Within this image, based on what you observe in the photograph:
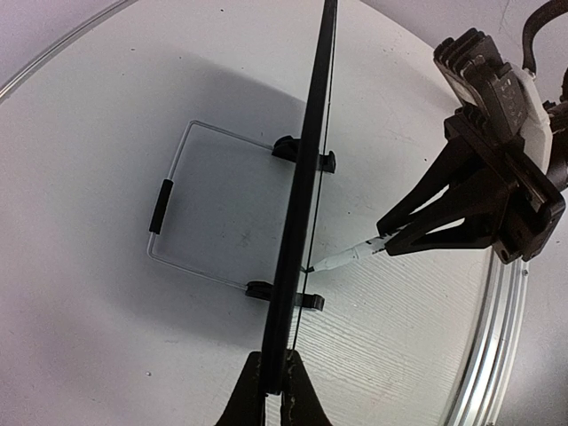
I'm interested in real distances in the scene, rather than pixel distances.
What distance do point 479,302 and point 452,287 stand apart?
0.201ft

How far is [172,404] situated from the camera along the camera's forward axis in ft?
0.721

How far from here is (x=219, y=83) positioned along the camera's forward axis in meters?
0.359

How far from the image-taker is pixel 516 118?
10.5cm

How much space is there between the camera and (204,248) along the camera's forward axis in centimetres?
28.1

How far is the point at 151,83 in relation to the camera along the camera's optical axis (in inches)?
13.22

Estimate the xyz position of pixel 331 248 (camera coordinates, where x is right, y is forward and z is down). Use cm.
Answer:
(5.8, 31.4, 4.3)

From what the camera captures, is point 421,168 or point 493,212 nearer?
point 493,212

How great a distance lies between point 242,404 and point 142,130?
315 millimetres

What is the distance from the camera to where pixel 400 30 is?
1.795ft

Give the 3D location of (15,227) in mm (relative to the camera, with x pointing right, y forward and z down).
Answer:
(-272, 234, 21)

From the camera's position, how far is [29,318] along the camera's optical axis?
0.209 meters

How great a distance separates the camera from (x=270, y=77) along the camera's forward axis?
384 millimetres

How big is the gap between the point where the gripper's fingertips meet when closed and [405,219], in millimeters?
127

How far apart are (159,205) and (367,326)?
0.244m

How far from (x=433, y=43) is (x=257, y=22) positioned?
0.428 meters

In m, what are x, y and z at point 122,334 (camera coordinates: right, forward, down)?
(-0.139, 0.232, 0.114)

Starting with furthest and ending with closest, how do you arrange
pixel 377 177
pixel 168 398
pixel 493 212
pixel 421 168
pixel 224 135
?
1. pixel 421 168
2. pixel 377 177
3. pixel 224 135
4. pixel 168 398
5. pixel 493 212

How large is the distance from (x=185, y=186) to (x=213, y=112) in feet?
0.335

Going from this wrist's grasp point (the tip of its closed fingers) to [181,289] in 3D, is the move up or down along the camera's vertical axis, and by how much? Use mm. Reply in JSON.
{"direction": "down", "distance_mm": 24}

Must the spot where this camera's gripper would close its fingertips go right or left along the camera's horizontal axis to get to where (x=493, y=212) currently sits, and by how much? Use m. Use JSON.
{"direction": "right", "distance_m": 0.131}

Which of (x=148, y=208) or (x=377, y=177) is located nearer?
(x=148, y=208)

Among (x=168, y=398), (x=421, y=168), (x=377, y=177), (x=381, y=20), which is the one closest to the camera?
(x=168, y=398)

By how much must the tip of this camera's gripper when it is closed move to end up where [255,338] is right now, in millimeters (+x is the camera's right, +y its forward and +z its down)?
(-20, 168, 69)

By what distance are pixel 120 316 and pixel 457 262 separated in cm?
40.3

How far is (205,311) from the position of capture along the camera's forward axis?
260 millimetres
